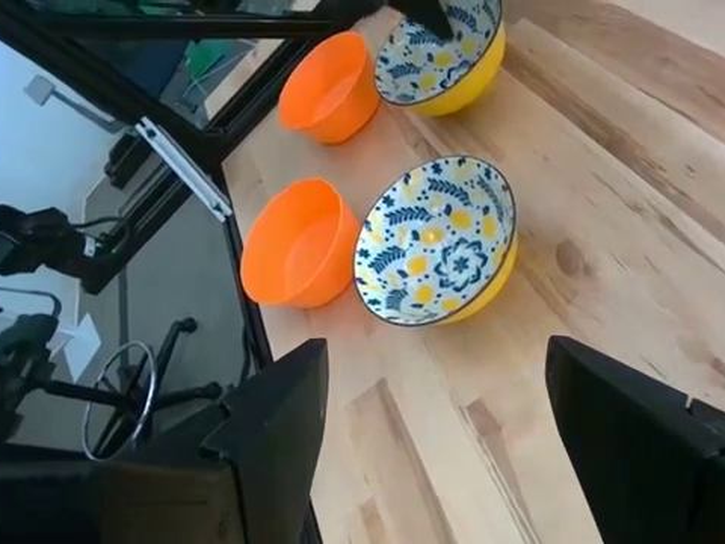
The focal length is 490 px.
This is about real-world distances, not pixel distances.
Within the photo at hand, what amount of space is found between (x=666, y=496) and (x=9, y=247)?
764mm

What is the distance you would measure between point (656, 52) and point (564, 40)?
79 millimetres

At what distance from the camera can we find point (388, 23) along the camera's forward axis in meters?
0.555

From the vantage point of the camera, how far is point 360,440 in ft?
1.160

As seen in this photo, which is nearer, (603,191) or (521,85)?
(603,191)

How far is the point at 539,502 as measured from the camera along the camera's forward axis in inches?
10.30

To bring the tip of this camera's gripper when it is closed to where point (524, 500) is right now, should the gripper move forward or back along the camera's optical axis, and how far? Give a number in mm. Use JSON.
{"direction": "forward", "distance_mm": 159}

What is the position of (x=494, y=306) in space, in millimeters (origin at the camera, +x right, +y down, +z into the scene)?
(90, 23, 327)

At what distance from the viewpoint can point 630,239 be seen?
286 millimetres

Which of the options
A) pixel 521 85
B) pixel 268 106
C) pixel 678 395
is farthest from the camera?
pixel 268 106

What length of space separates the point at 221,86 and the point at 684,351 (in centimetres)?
73.7

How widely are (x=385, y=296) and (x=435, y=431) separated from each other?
0.095 meters

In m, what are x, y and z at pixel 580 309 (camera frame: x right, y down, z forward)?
(0.133, 0.023, 0.289)

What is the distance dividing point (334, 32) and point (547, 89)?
0.338 metres

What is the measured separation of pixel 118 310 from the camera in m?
2.693

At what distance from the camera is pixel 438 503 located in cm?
29.8

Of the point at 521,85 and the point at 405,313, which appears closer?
the point at 405,313

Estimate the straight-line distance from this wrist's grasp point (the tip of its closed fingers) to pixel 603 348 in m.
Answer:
0.205

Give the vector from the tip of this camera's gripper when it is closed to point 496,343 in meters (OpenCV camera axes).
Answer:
(0.069, 0.028, 0.207)

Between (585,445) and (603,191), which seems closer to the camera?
(585,445)

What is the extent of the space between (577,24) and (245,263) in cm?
34.5

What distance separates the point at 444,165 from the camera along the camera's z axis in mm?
337

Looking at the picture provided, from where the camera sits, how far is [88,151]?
332.3cm

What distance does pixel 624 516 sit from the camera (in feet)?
0.241

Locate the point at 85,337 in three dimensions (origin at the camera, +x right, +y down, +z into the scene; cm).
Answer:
(-150.8, 36.0, 278.9)

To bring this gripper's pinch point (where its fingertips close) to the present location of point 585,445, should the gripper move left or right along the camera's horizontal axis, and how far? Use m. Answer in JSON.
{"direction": "right", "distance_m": 0.021}

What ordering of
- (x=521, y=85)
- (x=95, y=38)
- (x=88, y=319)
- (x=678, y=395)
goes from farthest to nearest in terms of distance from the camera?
(x=88, y=319)
(x=95, y=38)
(x=521, y=85)
(x=678, y=395)
